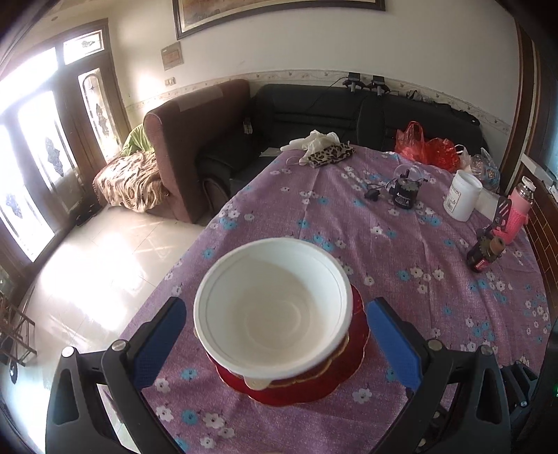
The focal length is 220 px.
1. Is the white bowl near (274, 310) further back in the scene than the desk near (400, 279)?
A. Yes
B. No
B.
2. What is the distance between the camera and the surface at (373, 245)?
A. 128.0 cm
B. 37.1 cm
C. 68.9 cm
B.
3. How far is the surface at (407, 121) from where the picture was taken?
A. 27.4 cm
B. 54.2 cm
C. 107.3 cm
C.
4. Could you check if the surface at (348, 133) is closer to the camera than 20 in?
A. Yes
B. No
B.
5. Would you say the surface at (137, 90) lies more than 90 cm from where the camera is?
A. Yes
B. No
A.
